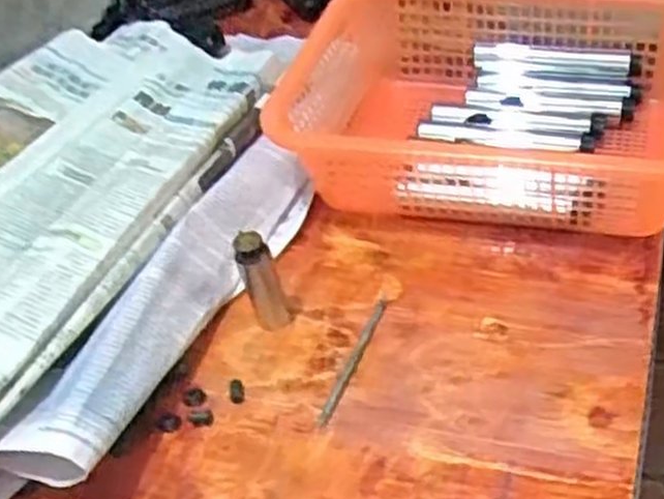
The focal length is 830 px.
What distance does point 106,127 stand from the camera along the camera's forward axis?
736mm

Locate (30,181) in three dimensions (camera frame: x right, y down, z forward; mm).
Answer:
(-214, -46, 671)

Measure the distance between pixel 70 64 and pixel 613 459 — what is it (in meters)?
0.554

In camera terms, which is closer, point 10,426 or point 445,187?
point 10,426

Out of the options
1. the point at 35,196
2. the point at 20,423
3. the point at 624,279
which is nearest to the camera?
the point at 20,423

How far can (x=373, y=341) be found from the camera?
586 millimetres

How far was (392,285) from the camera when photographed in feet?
2.041

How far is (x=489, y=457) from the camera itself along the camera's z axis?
497 millimetres

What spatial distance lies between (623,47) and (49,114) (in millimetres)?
476

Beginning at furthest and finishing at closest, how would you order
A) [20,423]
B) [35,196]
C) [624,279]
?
1. [35,196]
2. [624,279]
3. [20,423]

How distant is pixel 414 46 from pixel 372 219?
19.4 centimetres

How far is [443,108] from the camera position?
28.77 inches

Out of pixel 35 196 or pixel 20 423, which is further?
pixel 35 196

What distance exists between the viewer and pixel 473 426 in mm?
513

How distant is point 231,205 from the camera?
26.07 inches

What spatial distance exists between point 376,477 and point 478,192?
0.238m

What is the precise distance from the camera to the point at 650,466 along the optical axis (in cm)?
114.0

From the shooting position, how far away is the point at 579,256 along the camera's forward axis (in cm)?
60.4

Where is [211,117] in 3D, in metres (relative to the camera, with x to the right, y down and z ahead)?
(-0.089, -0.101, 0.697)

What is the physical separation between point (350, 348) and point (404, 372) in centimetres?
4.5

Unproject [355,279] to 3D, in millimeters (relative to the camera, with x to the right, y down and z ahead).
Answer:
(20, 23, 631)

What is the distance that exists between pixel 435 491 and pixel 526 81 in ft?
1.300

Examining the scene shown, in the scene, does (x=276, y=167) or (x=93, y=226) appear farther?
(x=276, y=167)
